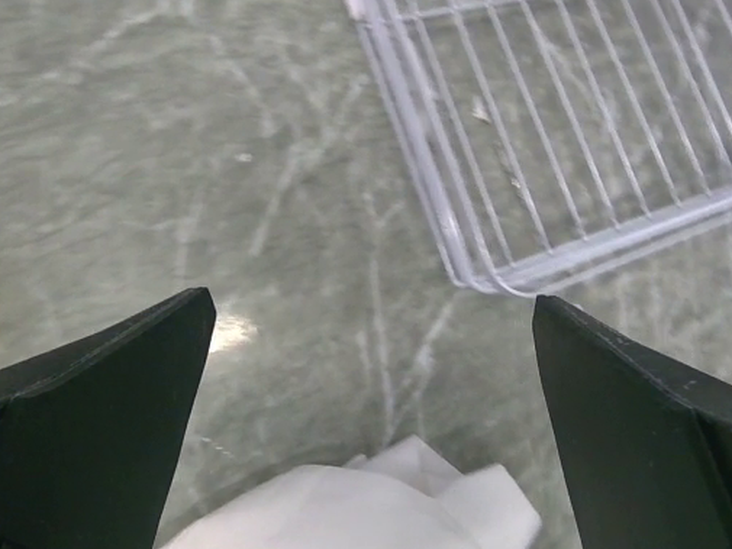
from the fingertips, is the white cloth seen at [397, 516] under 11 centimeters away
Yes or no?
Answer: no
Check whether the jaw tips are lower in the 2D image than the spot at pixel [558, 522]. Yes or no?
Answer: no
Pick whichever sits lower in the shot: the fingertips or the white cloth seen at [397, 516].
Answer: the white cloth seen at [397, 516]
